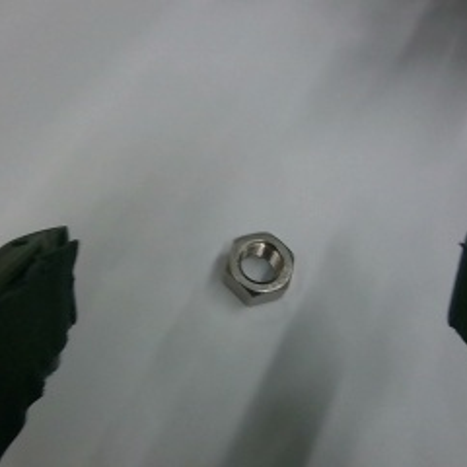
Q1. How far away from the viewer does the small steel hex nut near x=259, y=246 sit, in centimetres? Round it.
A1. 15

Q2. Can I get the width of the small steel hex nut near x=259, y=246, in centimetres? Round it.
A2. 2

